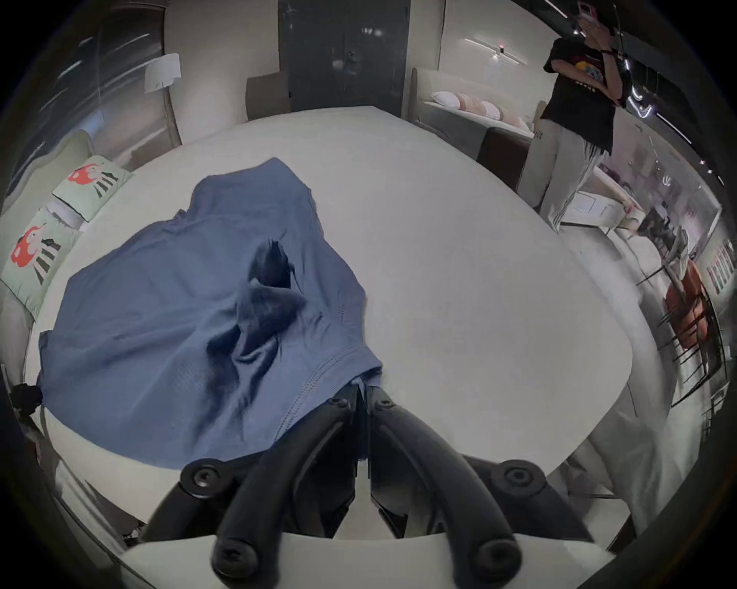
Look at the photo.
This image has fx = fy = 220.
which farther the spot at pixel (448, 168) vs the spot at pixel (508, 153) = The spot at pixel (508, 153)
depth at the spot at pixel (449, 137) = 159.0 cm
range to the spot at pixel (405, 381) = 13.9 cm
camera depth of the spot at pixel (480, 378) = 14.1 cm
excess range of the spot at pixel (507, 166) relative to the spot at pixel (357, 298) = 90.9 cm
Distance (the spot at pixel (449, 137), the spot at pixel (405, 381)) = 223.1 cm
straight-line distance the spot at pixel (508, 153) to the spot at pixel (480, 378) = 157.1 cm
